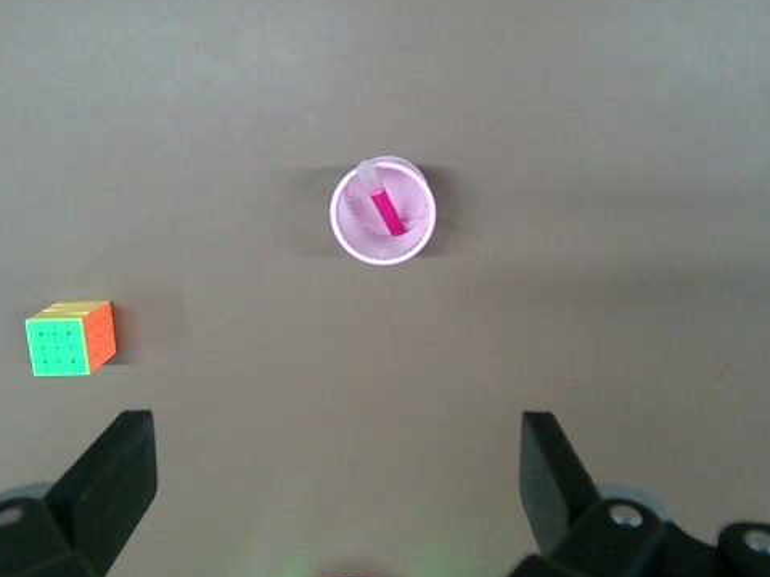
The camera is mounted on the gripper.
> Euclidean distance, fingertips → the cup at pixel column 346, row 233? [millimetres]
397
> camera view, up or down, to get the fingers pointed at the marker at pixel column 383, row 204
up
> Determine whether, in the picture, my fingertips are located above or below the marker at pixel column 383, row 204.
below
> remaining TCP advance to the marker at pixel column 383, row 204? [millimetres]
398
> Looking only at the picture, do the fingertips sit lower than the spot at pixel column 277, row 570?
no
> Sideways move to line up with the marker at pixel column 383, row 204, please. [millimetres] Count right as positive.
15
